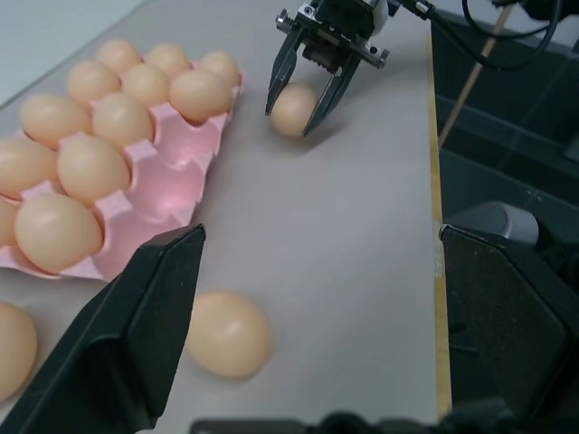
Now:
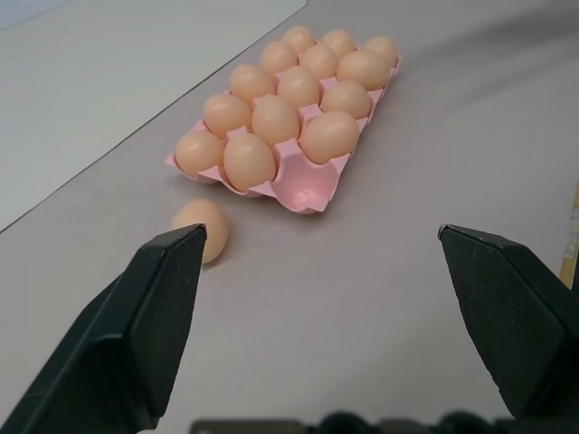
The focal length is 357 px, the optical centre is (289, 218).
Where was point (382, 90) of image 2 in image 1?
[226, 115]
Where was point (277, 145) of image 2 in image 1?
[98, 202]
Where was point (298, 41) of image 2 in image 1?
[117, 58]
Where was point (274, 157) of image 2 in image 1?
[97, 220]
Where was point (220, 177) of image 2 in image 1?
[12, 262]
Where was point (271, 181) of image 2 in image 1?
[95, 254]
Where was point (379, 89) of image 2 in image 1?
[223, 113]
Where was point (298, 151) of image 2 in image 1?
[129, 207]
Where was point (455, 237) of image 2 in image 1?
on the gripper
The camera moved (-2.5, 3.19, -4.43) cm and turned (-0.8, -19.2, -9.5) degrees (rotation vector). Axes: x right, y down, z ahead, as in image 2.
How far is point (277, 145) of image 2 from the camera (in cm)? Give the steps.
In image 1: (98, 202)
Lens distortion: small
With the camera's turn undone = (98, 202) rotated by (0.8, 19.2, 9.5) degrees = (237, 180)
Shift in x = 237 - 277 = -40 px
Pixels from centre = 237 - 289 = -52 px
Depth = (focal length × move right - pixels from centre × move ahead) / shift = (357 × (-2.5) - (-52) × (-4.43)) / (-40) = (-892.5 - 230.36) / (-40) = -1122.86 / (-40) = 28.1 cm
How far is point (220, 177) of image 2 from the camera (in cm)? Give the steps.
In image 1: (12, 262)
Lens distortion: small
With the camera's turn undone = (12, 262) rotated by (0.8, 19.2, 9.5) degrees = (166, 220)
Shift in x = 166 - 220 = -54 px
Pixels from centre = 166 - 289 = -123 px
Depth = (focal length × move right - pixels from centre × move ahead) / shift = (357 × (-2.5) - (-123) × (-4.43)) / (-54) = (-892.5 - 544.89) / (-54) = -1437.39 / (-54) = 26.6 cm
